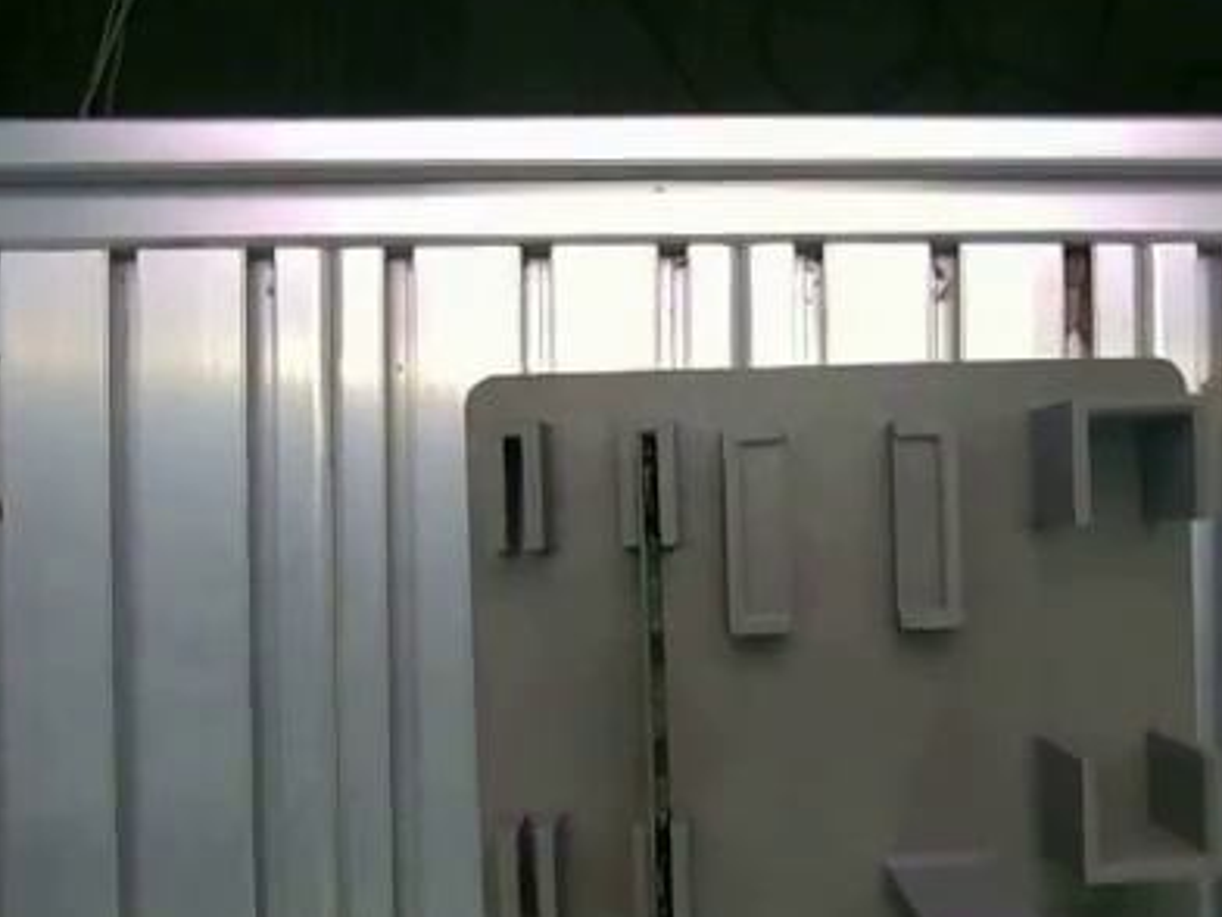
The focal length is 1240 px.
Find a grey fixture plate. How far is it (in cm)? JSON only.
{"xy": [899, 631], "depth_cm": 35.3}
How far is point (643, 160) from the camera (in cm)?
35.8
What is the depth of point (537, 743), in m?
0.351
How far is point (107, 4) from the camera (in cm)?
117.7
